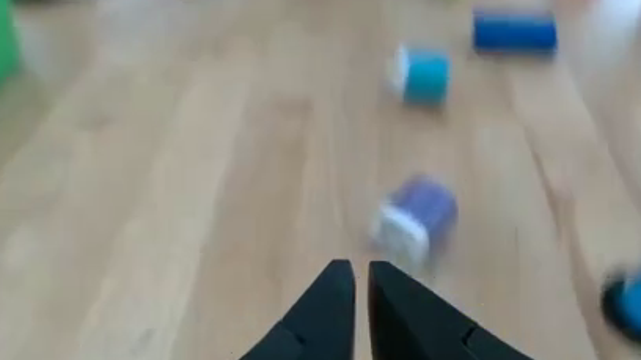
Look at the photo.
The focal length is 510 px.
Where along the depth axis is the purple clip seen at (417, 216), counting from the camera (m)? Just the number.
Answer: 0.242
Where along the depth axis is the spot at pixel (302, 227), counting from the camera (m)? Just the number.
Answer: 0.275
Where along the depth axis is the spot at pixel (62, 159), counting from the camera (m)? Just the number.
Answer: 0.320
Where along the depth axis is the spot at pixel (619, 335), counting from the camera (m)? Just the number.
Answer: 0.225
